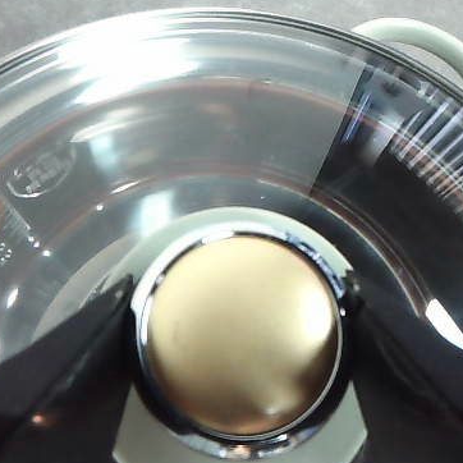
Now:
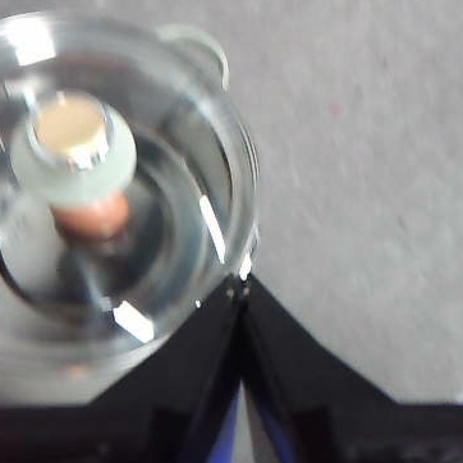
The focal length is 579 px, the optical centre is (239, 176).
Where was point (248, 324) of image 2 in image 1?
on the gripper
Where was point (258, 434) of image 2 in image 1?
on the gripper
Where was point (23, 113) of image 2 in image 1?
[106, 190]
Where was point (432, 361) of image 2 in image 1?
out of view
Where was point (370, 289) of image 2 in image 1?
out of view
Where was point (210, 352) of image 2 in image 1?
on the gripper
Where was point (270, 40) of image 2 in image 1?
out of view
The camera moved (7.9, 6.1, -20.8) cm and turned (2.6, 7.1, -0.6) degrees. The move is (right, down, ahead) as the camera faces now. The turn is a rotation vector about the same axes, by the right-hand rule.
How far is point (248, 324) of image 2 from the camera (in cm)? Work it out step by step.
Same point in image 1: it moves with the camera, so can't triangulate
Estimated depth ≈ 10.5 cm
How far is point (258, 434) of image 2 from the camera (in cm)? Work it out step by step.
Same point in image 1: it moves with the camera, so can't triangulate
Estimated depth ≈ 10.1 cm
